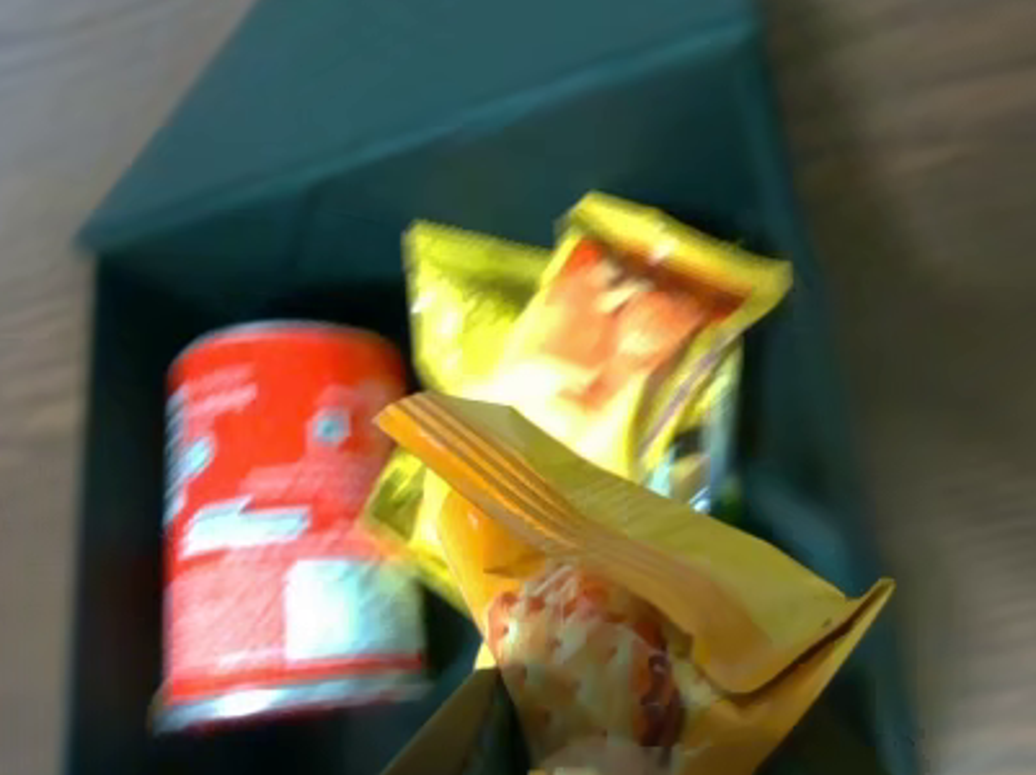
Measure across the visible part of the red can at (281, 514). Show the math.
True span ≈ 10.2 cm
Opposite edges: (273, 323), (290, 710)
Span in pixels = √((290 - 273)² + (710 - 323)²) = 387 px
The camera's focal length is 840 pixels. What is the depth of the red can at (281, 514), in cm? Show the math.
Distance = focal length · true span / span in pixels = 840 · 10.2 / 387 = 22.1 cm
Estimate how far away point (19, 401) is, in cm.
34.6
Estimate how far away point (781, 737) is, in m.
0.074
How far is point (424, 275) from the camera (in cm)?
24.0
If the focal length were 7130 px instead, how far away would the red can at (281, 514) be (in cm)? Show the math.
Distance = focal length · true span / span in pixels = 7130 · 10.2 / 387 = 187.9 cm
